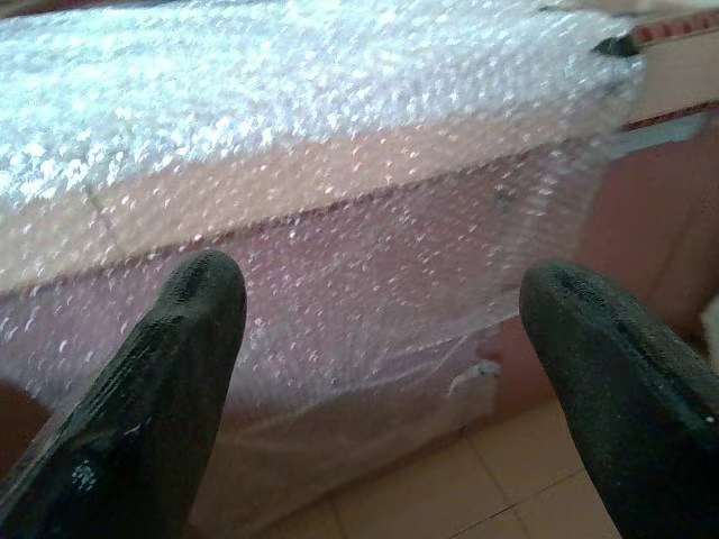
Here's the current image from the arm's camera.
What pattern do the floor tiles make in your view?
The beige tiles are divided by thin, straight grout lines.
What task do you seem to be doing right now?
It isn't clear, but your open gripper is facing a surface draped in bubble wrap, perhaps to grasp the wrap.
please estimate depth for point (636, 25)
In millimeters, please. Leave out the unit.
283
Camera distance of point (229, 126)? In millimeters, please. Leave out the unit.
225
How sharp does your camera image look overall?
Somewhat soft and grainy
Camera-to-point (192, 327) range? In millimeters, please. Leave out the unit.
73
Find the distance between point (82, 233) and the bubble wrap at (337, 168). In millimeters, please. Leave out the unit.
137
